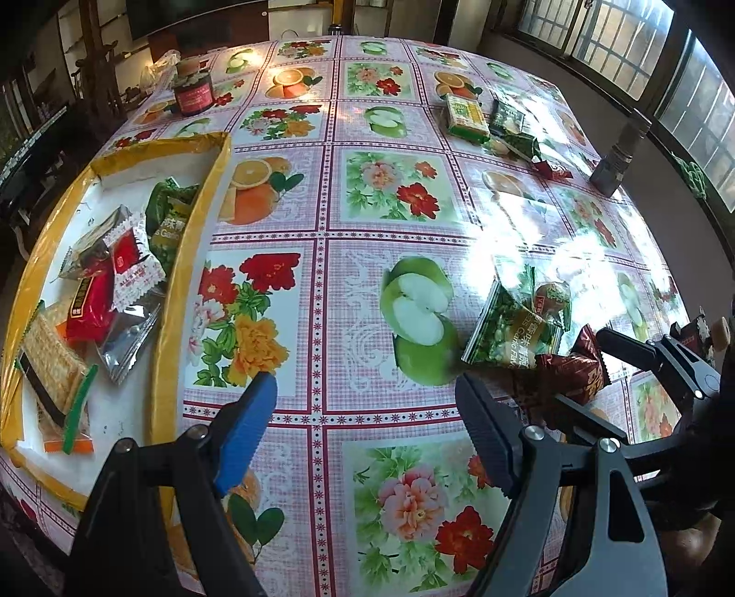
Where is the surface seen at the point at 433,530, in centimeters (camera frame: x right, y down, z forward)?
(3.6, 12.0, 11.1)

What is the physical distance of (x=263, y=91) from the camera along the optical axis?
12.08 inches

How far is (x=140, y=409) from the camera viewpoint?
120mm

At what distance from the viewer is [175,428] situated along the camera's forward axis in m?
0.112

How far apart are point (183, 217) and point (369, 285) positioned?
0.438ft

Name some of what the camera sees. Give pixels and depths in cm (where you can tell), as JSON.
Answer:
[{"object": "red packet", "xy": [90, 303]}, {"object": "table", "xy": [322, 276], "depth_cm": 17.6}, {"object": "green packet", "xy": [168, 225], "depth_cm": 14.7}, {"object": "cracker pack", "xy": [46, 363]}, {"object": "yellow-rimmed tray", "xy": [193, 257], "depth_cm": 14.9}, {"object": "maroon packet", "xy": [570, 372], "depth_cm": 12.9}]

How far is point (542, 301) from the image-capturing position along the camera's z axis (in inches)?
6.54

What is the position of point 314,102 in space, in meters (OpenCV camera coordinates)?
(-0.064, -0.259, 0.292)

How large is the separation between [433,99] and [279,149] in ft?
0.776

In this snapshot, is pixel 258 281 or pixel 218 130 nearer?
pixel 258 281

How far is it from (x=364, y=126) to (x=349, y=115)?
3.3 centimetres

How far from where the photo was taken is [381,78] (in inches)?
12.42

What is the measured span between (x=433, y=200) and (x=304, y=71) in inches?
12.53

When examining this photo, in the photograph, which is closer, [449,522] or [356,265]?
[449,522]

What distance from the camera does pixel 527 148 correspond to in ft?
0.827

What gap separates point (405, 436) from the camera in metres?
0.136

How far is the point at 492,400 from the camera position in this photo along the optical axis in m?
0.089

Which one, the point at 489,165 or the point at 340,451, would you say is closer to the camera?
the point at 340,451
